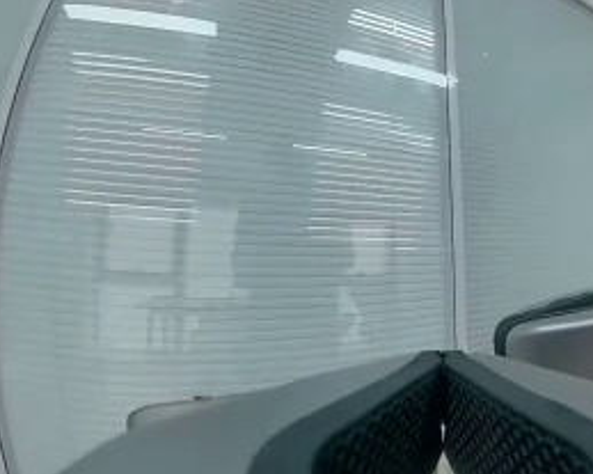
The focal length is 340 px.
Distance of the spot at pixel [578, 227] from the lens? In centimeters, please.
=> About 91.8 cm.
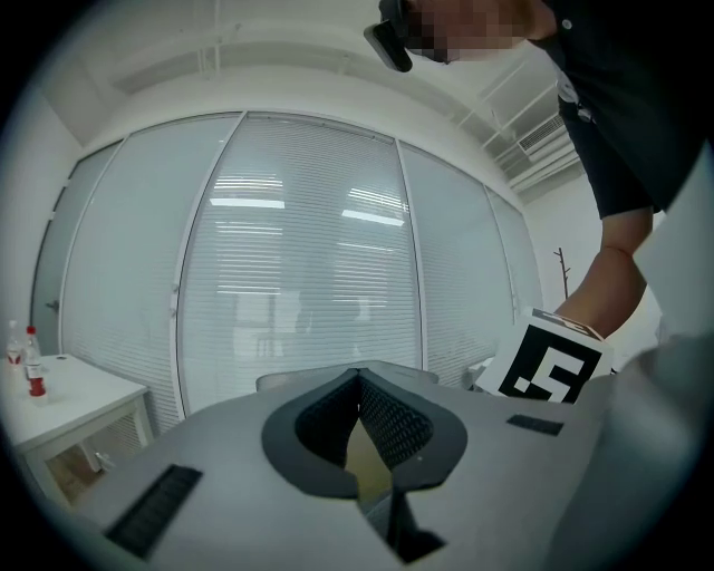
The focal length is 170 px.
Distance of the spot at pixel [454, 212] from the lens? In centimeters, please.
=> About 107.2 cm.
